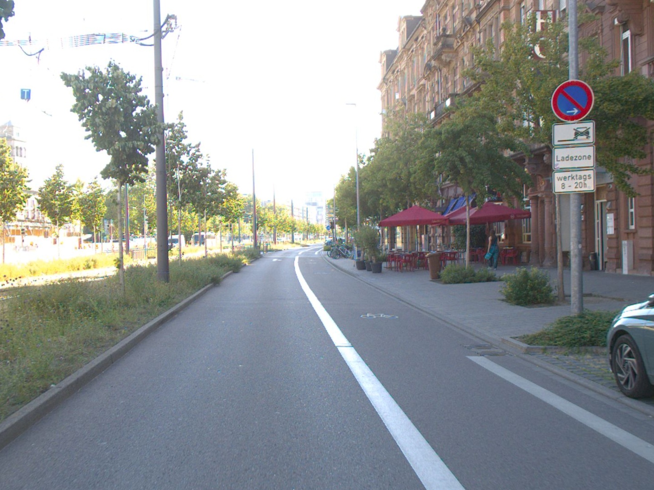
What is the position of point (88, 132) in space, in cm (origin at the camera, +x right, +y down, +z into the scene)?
(-536, -241, 1637)

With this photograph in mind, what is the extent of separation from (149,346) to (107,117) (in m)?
6.26

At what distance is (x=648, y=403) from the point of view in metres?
7.39

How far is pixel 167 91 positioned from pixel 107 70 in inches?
215

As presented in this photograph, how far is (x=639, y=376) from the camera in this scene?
7.53 meters

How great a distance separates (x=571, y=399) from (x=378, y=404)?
2013mm

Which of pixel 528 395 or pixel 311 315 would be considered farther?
pixel 311 315

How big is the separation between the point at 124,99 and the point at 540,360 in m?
10.3

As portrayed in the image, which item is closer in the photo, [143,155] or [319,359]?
[319,359]

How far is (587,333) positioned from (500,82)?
8464 mm

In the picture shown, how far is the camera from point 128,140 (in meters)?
16.3

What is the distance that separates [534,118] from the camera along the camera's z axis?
17477 millimetres

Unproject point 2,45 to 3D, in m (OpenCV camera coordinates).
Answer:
(-2.99, -1.76, 6.66)

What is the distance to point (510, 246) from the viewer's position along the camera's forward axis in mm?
35552

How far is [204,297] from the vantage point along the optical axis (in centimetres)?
2094

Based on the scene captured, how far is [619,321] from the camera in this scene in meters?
8.06

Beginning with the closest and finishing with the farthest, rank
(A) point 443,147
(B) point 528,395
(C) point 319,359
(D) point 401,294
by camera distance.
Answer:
(B) point 528,395
(C) point 319,359
(D) point 401,294
(A) point 443,147

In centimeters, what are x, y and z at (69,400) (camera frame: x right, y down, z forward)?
(-249, 143, 702)

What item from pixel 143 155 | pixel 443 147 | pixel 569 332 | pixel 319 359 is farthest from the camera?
pixel 443 147

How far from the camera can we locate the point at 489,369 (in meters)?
9.61

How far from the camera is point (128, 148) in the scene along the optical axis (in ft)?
50.2

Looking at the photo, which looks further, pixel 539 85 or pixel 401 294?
pixel 401 294

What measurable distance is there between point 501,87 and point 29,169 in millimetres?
26639
